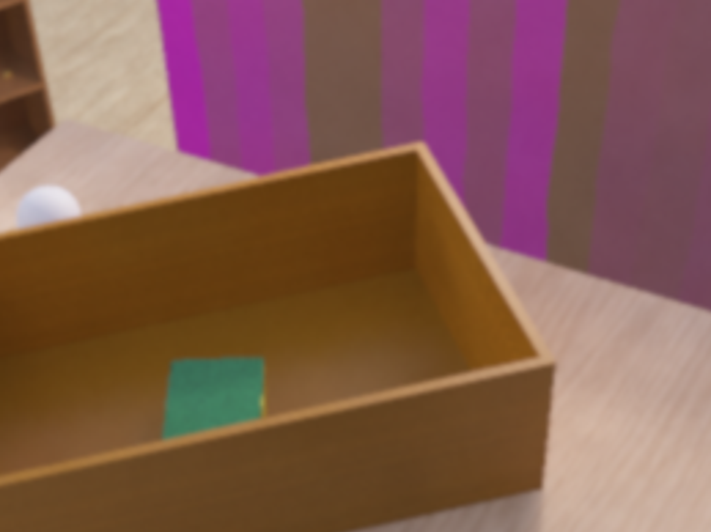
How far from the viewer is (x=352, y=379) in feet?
3.383

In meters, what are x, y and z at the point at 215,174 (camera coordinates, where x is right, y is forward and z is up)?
(-0.129, 1.254, 0.085)

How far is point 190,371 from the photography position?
0.995 m

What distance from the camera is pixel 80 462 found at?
81.2 cm

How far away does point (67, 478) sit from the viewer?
0.811 meters

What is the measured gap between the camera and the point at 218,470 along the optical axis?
33.24 inches

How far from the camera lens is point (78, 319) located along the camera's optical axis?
1.061 m

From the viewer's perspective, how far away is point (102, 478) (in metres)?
0.820

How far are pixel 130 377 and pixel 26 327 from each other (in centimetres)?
9.5

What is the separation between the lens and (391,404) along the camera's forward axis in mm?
852

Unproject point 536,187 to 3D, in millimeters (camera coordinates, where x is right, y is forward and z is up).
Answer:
(169, 1331, 72)

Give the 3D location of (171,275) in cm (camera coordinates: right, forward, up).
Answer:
(-14.4, 106.2, -0.7)

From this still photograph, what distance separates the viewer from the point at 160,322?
108.8cm
